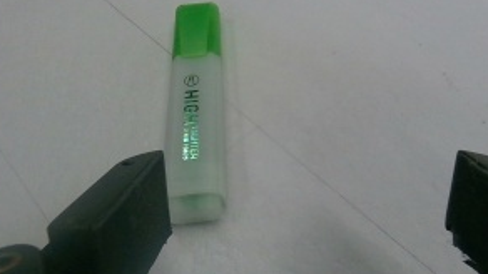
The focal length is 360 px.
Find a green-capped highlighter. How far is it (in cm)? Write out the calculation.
Location: (196, 114)
Edge pixels: (169, 113), (223, 113)
Span in the image = 223 - 169 = 54 px
Actual span ≈ 2.3 cm
Distance from the camera = focal length · actual span / span in the image = 360 · 2.3 / 54 = 15.3 cm
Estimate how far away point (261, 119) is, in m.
0.17
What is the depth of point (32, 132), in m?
0.17
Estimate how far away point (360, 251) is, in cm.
14.0
